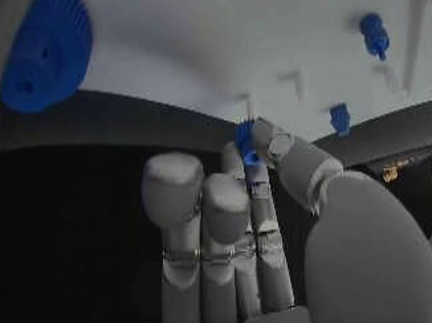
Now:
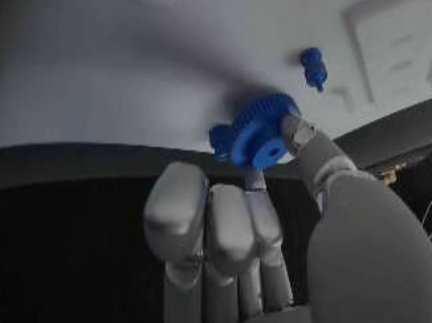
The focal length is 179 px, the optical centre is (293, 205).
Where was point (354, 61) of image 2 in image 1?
[407, 40]
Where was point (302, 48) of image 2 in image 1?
[367, 11]
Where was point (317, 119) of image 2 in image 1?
[352, 98]
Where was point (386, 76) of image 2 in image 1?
[430, 62]
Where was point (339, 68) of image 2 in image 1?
[392, 44]
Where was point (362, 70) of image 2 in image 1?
[410, 52]
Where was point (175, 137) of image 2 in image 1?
[199, 94]
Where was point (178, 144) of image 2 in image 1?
[200, 105]
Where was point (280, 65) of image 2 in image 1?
[340, 25]
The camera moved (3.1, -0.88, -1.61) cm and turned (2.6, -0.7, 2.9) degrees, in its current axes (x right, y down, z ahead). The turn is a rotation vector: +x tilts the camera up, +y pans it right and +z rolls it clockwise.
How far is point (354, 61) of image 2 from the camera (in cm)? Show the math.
In image 1: (407, 40)
Lens distortion: too large to triangulate
Depth by eye ≈ 10.5 cm
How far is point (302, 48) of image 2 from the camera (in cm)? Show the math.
In image 1: (367, 11)
Lens distortion: too large to triangulate
Depth by eye ≈ 8.8 cm
